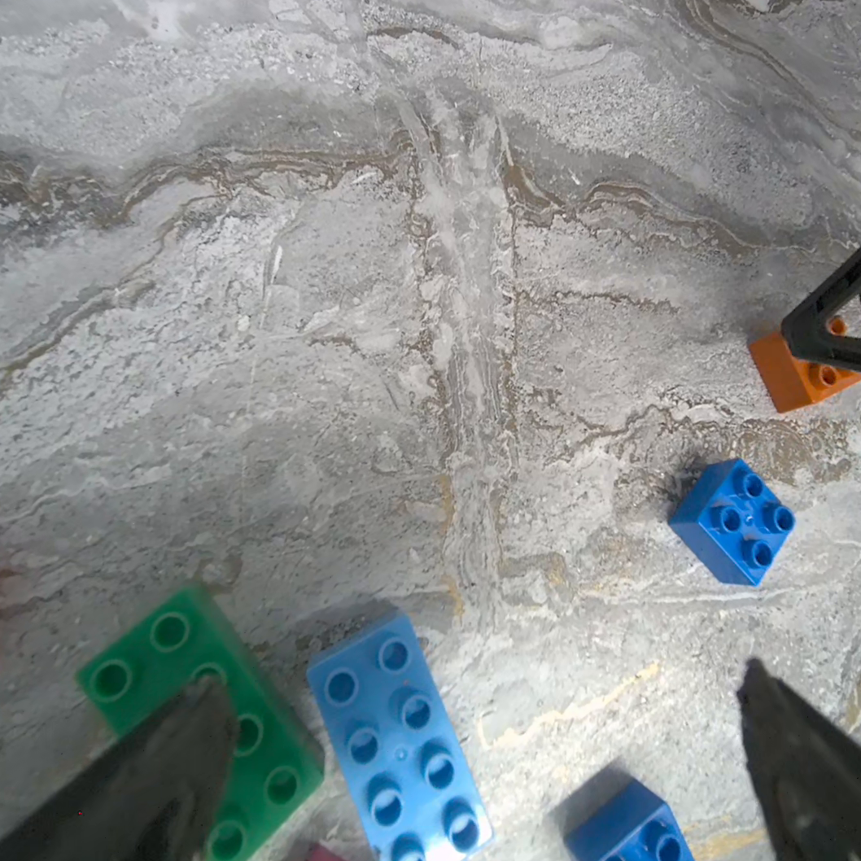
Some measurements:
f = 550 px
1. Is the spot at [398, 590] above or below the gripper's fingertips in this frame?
above
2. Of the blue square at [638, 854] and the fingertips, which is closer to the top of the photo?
the fingertips
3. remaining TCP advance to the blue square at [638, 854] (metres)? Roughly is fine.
~0.03 metres
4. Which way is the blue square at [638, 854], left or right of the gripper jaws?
right
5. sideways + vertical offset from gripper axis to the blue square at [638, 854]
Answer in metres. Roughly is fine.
0.05 metres right, 0.10 metres down
